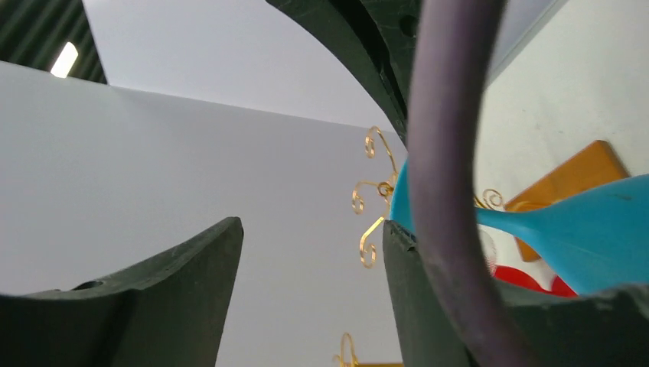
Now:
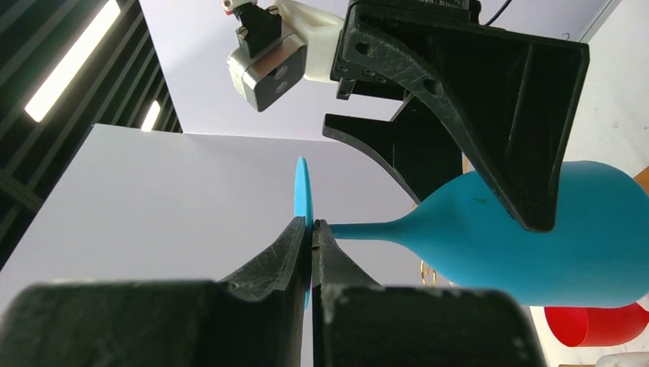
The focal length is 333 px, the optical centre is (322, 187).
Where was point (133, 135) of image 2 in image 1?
[45, 81]
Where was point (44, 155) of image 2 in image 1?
out of view
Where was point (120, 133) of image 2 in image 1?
[27, 76]
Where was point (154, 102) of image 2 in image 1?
[69, 43]
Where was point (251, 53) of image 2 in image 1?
moved
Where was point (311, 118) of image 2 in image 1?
[258, 86]
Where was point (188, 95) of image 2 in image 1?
[118, 42]
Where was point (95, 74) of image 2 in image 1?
out of view
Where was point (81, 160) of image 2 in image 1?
out of view
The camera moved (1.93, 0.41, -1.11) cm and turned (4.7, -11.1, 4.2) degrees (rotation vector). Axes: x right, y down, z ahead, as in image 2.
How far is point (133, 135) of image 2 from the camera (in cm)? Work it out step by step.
Match in image 1: (45, 81)
Lens distortion: small
Corrected for the turn = (45, 81) rotated by (-4.7, 11.1, -4.2) degrees = (139, 137)
Parallax in x = 139 − 133 = 6 px, too small to triangulate
Estimated depth ≈ 95.4 cm
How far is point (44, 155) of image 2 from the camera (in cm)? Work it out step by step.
Match in image 1: out of view, so can't triangulate
Estimated depth ≈ 175.6 cm
